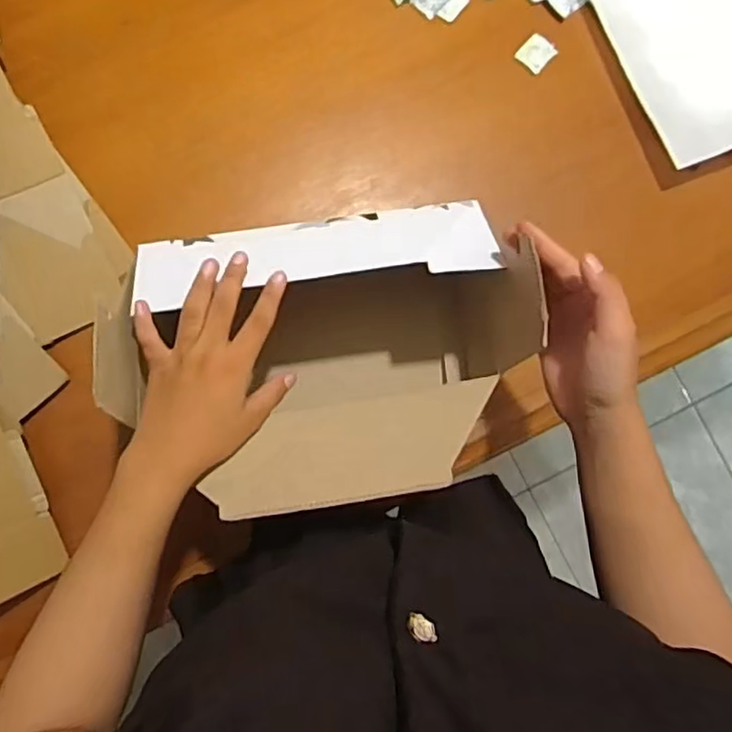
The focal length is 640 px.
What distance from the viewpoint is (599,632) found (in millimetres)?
296

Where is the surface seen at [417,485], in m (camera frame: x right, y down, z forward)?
(0.034, 0.081, 0.432)

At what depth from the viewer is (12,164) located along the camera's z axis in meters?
0.555

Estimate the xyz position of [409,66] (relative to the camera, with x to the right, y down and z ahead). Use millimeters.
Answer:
(41, -294, 635)

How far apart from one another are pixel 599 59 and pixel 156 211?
45.7 centimetres

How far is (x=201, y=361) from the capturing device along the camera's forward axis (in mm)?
432

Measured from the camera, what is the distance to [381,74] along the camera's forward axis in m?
0.632

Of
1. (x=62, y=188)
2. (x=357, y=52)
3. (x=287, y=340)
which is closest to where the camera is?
(x=62, y=188)

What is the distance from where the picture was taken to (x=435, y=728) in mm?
238

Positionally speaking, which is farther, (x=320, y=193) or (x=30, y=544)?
(x=320, y=193)

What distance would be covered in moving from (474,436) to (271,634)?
1.180 ft

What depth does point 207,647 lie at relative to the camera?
285 mm

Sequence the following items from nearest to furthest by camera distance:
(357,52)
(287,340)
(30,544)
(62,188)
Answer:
(30,544) → (62,188) → (357,52) → (287,340)

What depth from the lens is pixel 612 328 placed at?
0.400m

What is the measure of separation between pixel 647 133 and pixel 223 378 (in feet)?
1.579

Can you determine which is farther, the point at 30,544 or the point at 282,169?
the point at 282,169

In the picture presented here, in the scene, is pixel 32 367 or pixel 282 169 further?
pixel 282 169

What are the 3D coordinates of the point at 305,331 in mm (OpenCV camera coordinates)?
(-68, -38, 700)

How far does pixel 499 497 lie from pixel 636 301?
260 mm

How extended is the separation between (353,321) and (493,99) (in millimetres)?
262

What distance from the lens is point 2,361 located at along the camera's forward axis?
1.772 feet

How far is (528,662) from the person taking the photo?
0.906 ft

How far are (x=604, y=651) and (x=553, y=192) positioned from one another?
468 mm
